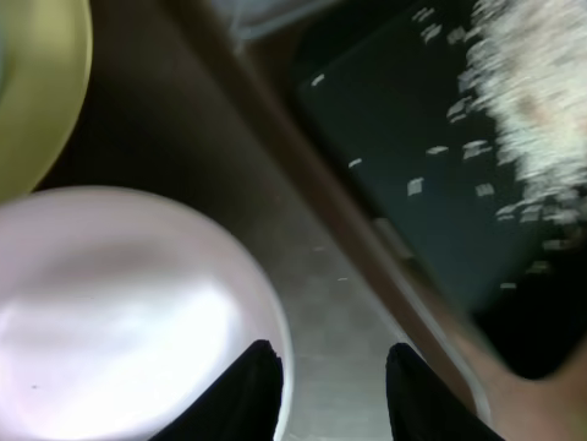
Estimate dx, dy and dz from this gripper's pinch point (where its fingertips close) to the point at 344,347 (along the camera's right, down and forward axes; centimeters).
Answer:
(1.6, 2.7, 9.3)

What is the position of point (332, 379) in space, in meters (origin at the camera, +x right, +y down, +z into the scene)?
(0.018, 0.075, 0.186)

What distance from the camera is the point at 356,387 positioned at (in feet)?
0.616

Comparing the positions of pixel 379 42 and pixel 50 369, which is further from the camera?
pixel 379 42

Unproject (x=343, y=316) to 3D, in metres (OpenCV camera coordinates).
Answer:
(0.024, 0.046, 0.189)

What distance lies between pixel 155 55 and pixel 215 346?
0.128m

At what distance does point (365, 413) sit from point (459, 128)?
0.512 ft

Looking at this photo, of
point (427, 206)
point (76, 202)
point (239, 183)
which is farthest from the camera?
point (427, 206)

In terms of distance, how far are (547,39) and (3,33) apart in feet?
0.913

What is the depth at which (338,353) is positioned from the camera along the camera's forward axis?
187 mm

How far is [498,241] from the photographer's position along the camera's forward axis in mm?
212

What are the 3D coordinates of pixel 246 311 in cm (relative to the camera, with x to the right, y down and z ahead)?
(-1.9, 3.7, 16.5)

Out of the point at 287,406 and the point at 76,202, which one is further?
the point at 287,406

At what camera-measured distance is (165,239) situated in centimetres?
14.8

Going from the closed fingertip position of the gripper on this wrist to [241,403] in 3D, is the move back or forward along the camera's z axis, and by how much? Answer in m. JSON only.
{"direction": "back", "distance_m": 0.026}

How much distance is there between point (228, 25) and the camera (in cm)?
18.0

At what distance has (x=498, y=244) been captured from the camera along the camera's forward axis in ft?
0.694

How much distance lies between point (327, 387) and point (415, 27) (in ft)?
0.629

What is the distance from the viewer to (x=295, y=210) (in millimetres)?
188

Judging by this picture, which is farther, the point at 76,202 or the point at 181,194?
the point at 181,194

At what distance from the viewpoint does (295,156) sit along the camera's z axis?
0.186m

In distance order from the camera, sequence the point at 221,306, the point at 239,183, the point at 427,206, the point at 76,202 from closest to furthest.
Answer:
the point at 76,202 → the point at 221,306 → the point at 239,183 → the point at 427,206

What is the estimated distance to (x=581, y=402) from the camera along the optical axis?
0.706 ft

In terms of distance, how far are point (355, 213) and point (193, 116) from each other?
85 millimetres

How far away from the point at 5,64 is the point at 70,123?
3.5cm

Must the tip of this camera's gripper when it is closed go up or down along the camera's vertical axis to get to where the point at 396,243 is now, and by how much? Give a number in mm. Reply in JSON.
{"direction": "up", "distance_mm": 23}

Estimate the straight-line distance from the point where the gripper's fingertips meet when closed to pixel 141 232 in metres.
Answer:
0.085
